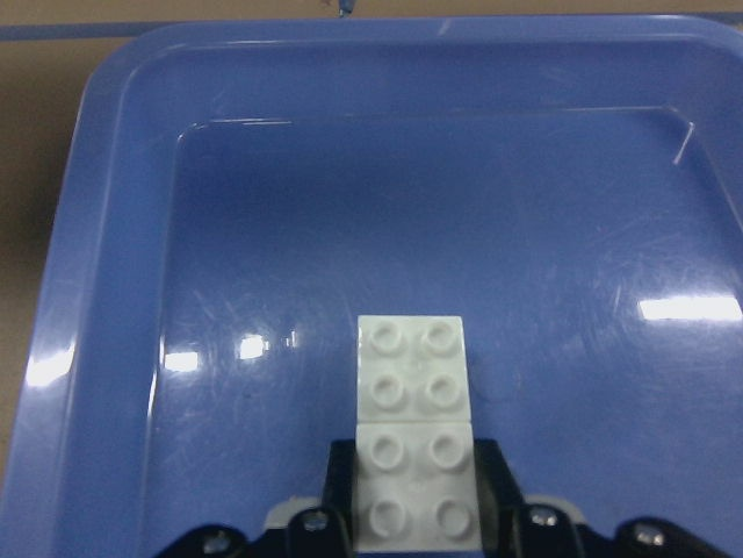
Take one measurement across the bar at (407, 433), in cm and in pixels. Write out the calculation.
Actual size ≈ 3.2 cm
Endpoints: (355, 433), (473, 433)
Size in the image = 473 - 355 = 118 px
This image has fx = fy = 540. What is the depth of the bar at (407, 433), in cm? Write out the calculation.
Distance = focal length × actual size / size in the image = 540 × 3.2 / 118 = 14.6 cm
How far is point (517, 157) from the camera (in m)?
0.220
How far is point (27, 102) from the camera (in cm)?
22.4
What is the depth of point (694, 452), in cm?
16.8
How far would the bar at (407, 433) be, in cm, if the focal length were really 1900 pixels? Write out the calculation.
Distance = focal length × actual size / size in the image = 1900 × 3.2 / 118 = 51.5 cm
